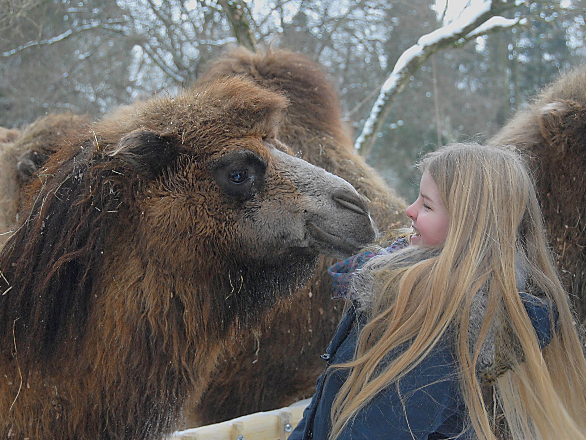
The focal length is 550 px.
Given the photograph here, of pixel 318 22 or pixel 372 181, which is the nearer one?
pixel 372 181

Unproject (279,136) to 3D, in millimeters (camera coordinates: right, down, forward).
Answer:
(-82, -504, 3334)

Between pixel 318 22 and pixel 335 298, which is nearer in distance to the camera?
pixel 335 298

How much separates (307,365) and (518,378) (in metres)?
1.61

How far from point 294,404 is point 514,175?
1.91m

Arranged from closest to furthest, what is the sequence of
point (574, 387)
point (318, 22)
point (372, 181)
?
point (574, 387) → point (372, 181) → point (318, 22)

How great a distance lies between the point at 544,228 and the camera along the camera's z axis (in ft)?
7.29

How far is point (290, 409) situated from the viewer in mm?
3032

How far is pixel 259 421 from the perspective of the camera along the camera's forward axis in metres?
2.95

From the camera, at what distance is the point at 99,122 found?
8.76ft

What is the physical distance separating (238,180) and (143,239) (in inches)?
18.0

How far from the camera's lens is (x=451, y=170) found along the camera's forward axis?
2.07 m

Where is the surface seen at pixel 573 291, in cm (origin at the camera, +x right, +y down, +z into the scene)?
(150, 38, 290)

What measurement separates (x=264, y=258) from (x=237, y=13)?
440cm

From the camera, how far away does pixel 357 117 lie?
13.7m

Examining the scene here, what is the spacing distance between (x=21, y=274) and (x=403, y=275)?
1.51 meters

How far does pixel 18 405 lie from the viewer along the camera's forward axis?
2.23 m

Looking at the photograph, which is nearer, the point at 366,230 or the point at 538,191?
the point at 366,230

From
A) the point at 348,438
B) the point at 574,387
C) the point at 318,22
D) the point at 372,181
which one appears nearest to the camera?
the point at 348,438

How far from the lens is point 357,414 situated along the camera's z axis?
179 cm

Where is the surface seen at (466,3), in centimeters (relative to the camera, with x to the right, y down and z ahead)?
(215, -267, 675)

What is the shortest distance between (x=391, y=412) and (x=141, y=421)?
116 centimetres

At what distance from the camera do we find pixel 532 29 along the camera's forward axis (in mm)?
7997
